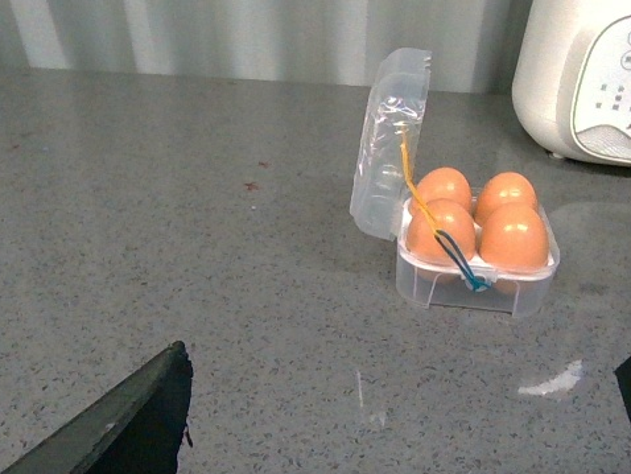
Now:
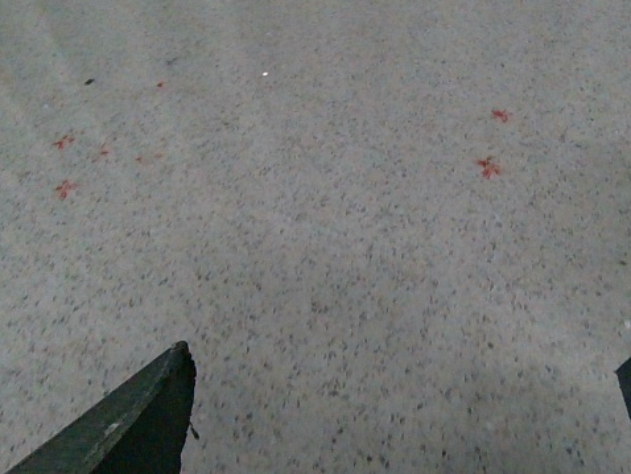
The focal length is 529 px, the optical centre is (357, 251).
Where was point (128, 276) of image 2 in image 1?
out of view
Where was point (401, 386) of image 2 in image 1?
[181, 275]
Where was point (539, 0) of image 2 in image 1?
[299, 115]
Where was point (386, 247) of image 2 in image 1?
[179, 221]
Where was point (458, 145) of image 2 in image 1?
[234, 177]
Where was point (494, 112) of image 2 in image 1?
[259, 163]
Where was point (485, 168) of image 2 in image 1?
[248, 187]
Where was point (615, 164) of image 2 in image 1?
[327, 184]
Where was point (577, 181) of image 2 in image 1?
[303, 191]
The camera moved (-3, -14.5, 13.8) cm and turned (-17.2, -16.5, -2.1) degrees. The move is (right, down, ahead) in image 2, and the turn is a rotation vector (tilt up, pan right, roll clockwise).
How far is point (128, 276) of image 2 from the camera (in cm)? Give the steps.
In image 1: out of view, so can't triangulate
Estimated depth: about 26.4 cm
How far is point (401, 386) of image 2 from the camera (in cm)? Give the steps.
In image 1: (181, 275)
Lens distortion: small
Without the rotation = (181, 275) rotated by (17.2, 16.5, 2.1) degrees = (340, 111)
Disparity in y = 111 - 386 = -275 px
Pixels from centre = 111 - 251 = -140 px
Depth = (focal length * move down - pixels from centre * move ahead) / disparity = (529 * (-14.5) - (-140) * 13.8) / (-275) = (-7670.5 - (-1932)) / (-275) = -5738.5 / (-275) = 20.9 cm
